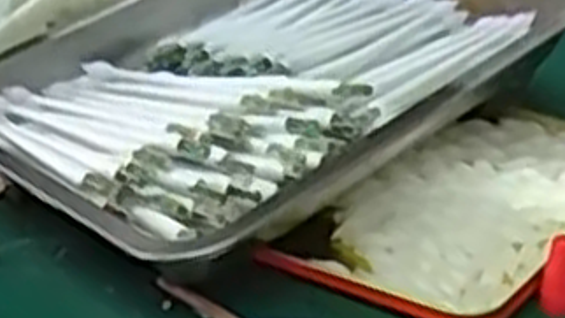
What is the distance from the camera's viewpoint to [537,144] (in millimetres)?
758

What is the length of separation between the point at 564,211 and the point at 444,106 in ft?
0.285

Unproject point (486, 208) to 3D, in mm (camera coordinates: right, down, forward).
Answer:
(114, 27, 704)

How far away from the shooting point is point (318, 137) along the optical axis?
71.4 centimetres

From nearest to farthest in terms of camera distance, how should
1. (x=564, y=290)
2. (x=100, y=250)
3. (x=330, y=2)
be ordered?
(x=564, y=290)
(x=100, y=250)
(x=330, y=2)

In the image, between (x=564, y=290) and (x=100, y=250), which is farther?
(x=100, y=250)

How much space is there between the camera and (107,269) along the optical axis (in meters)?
0.699

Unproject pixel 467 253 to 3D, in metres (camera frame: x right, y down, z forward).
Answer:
(0.097, 0.050, 0.661)

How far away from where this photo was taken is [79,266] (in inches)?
27.85

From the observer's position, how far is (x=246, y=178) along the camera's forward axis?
67.8 cm

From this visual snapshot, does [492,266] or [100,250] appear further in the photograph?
[100,250]

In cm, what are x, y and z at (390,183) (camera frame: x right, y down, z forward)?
(6.3, 1.4, 73.5)

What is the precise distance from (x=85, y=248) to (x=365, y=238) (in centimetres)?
16.3

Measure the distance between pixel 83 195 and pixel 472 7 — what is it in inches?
12.82

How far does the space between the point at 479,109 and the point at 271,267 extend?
0.674ft

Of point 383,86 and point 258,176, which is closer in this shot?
point 258,176

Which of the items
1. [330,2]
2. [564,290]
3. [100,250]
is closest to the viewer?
[564,290]

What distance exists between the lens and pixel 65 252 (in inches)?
28.38

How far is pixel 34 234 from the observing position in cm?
73.1

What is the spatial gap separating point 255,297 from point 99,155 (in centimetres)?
12.0

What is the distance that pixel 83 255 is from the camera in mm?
718

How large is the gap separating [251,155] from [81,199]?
0.095m

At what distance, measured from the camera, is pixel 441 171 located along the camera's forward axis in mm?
744
